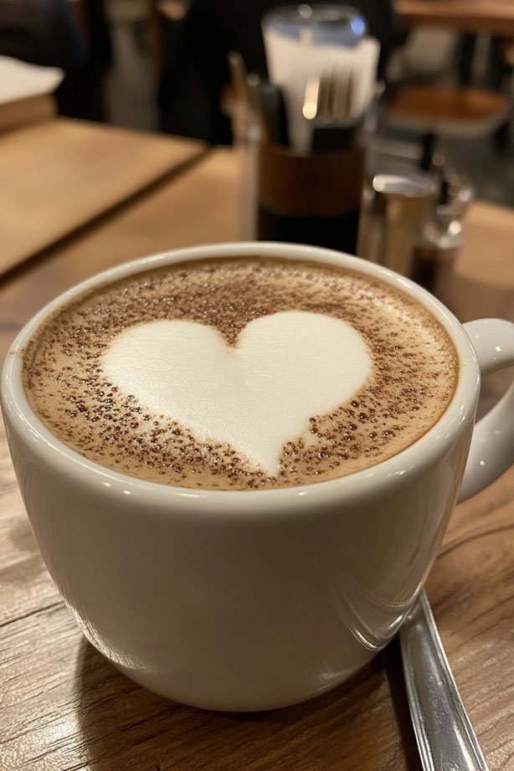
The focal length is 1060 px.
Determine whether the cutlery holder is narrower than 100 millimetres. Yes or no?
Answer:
Yes.
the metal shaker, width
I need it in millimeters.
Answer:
Approximately 52 millimetres.
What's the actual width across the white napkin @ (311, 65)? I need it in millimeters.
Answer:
Approximately 88 millimetres.
